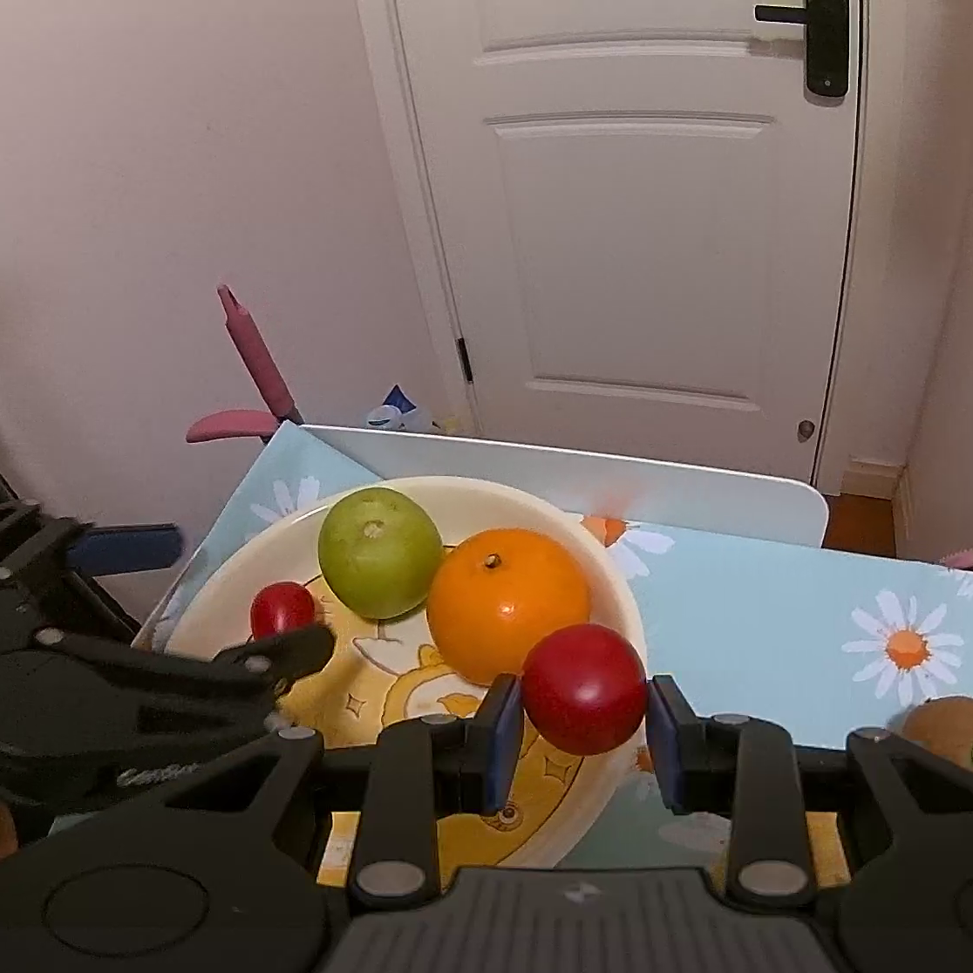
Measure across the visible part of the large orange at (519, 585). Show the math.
Physical span ~ 5.9 cm
Edge pixels: (439, 649), (565, 549)
Span in pixels = sqrt((565 - 439)**2 + (649 - 549)**2) = 161 px
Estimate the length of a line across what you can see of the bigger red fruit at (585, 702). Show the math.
Physical span ~ 2.9 cm
Edge pixels: (575, 625), (593, 754)
Span in pixels = sqrt((593 - 575)**2 + (754 - 625)**2) = 130 px
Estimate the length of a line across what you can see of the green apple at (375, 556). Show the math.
Physical span ~ 5.2 cm
Edge pixels: (349, 609), (406, 496)
Span in pixels = sqrt((406 - 349)**2 + (609 - 496)**2) = 127 px
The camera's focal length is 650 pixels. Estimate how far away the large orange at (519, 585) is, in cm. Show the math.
Depth = focal length * physical span / span in pixels = 650 * 5.9 / 161 = 23.8 cm
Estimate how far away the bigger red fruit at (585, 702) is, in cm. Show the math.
Depth = focal length * physical span / span in pixels = 650 * 2.9 / 130 = 14.5 cm
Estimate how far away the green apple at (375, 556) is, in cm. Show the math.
Depth = focal length * physical span / span in pixels = 650 * 5.2 / 127 = 26.6 cm
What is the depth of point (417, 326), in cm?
128.8
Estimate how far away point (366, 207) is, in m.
1.028
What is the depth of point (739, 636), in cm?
26.3
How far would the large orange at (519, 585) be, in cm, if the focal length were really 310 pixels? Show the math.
Depth = focal length * physical span / span in pixels = 310 * 5.9 / 161 = 11.4 cm
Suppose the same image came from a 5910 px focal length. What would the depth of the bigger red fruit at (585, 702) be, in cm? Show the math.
Depth = focal length * physical span / span in pixels = 5910 * 2.9 / 130 = 131.8 cm
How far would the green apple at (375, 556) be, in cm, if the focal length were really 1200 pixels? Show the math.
Depth = focal length * physical span / span in pixels = 1200 * 5.2 / 127 = 49.1 cm
